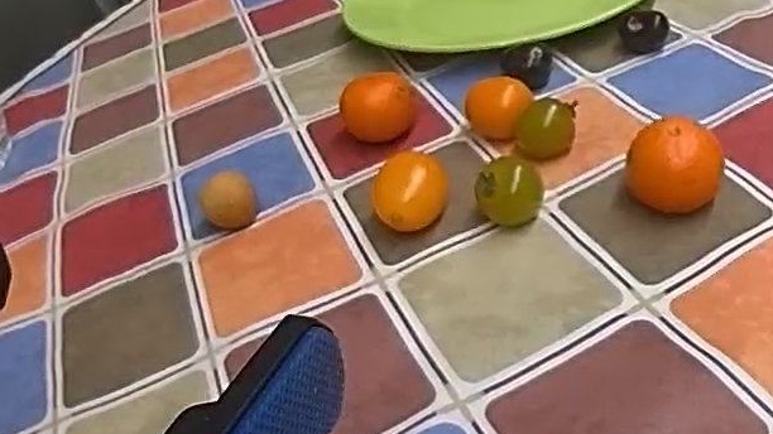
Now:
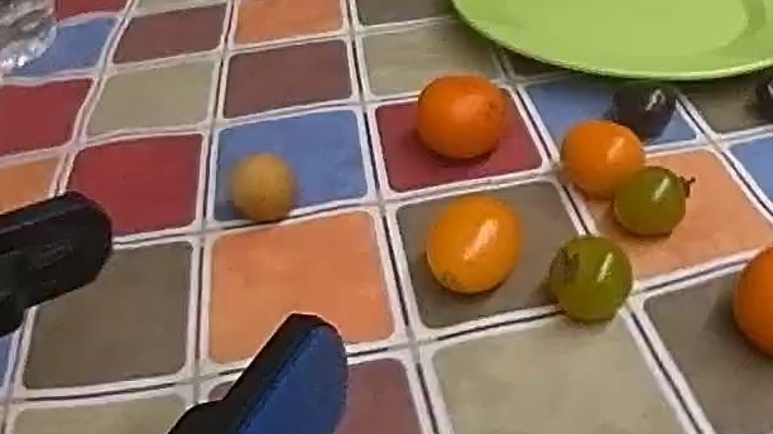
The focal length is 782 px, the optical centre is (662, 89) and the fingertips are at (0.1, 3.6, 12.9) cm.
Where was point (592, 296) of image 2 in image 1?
[512, 204]
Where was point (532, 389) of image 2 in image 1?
[481, 284]
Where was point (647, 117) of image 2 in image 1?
[530, 72]
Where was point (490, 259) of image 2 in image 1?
[425, 197]
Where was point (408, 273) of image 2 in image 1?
[363, 231]
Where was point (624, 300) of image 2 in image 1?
[541, 205]
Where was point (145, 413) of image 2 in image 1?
[176, 391]
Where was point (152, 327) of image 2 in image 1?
[161, 330]
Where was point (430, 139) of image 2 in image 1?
[355, 131]
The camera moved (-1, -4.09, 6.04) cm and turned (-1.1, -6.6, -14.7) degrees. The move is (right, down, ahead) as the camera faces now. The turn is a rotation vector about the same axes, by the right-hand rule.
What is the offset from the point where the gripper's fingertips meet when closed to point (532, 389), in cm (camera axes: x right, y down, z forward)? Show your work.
Match in image 1: (481, 284)
Lens distortion: too large to triangulate
Depth: about 22.6 cm
Right of the camera: about -4.0 cm
Down from the camera: about 9.3 cm
From the fingertips = (right, down, depth) - fingertips = (-4.0, 9.3, 22.6) - (0.1, 3.6, 12.9) = (-4.1, 5.7, 9.7) cm
Would the fingertips close on that exact spot? no
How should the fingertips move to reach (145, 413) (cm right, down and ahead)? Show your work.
Match in image 1: (176, 391)
Lens distortion: too large to triangulate
Depth: about 18.8 cm
Right of the camera: about -16.0 cm
Down from the camera: about 10.1 cm
From the fingertips = (right, down, depth) - fingertips = (-16.0, 10.1, 18.8) - (0.1, 3.6, 12.9) = (-16.1, 6.5, 5.9) cm
Would the fingertips close on that exact spot? no
